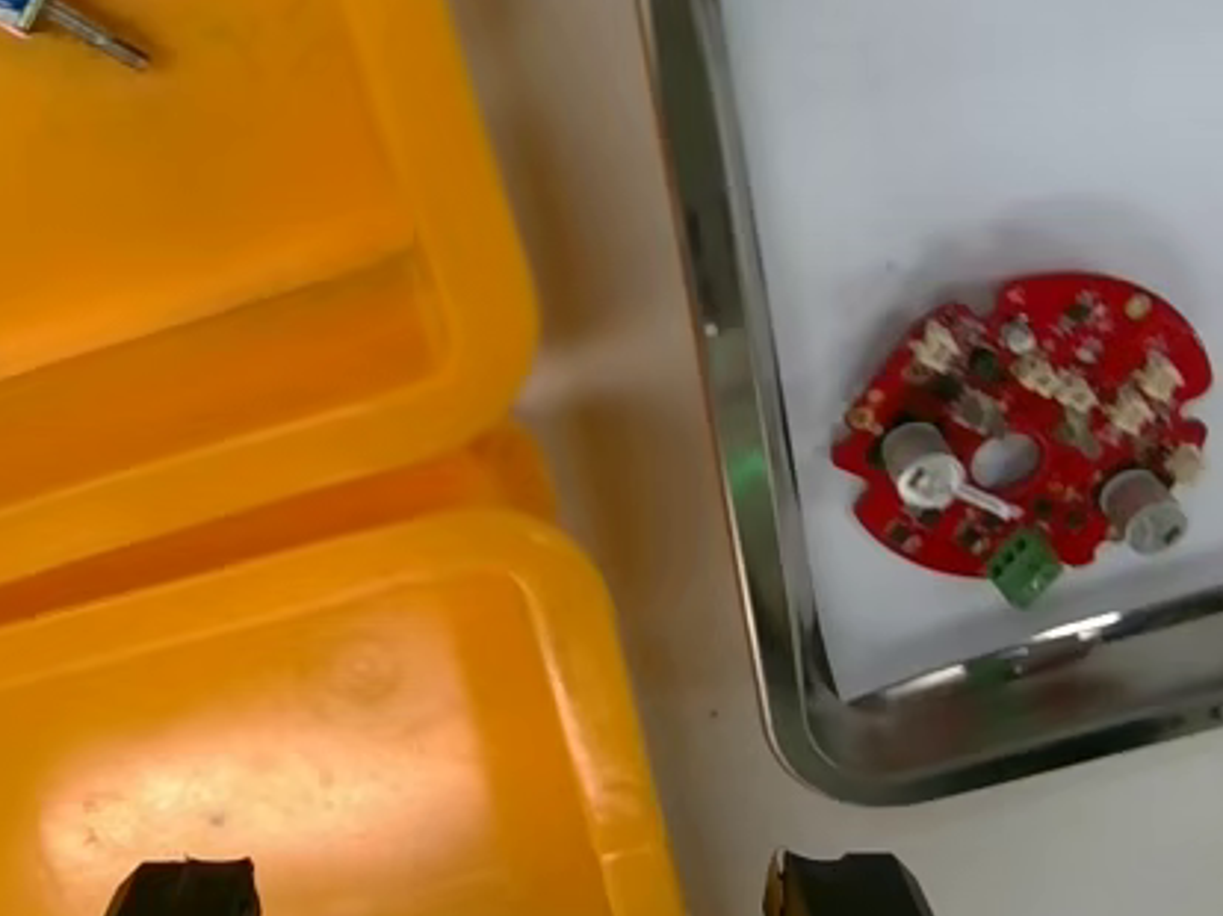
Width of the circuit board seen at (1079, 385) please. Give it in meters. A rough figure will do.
0.09

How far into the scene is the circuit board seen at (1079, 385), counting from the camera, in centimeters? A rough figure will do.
28

